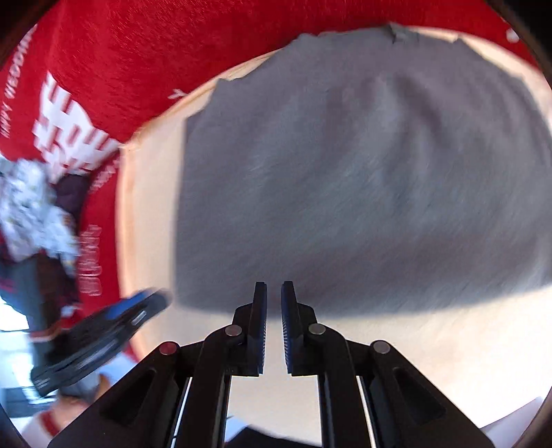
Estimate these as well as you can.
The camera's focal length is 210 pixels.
Q1. What's the range from the camera to the mat near 431,344, in centimeters?
A1. 11.4 cm

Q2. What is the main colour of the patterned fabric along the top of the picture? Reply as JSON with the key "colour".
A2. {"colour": "red"}

Q3. In this image, is point 232,268 over 10 cm away from the camera? Return a boolean.
A3. true

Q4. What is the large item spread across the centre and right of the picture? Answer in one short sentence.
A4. It is a piece of cloth lying flat.

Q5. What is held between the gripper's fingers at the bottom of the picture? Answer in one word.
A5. Nothing

Q6. How far into the scene is point 166,221, counting from the camera, in centimeters?
A6. 26.5 cm

Q7. depth of the spot near 362,179
I need it in centimeters.
A7. 15.8 cm

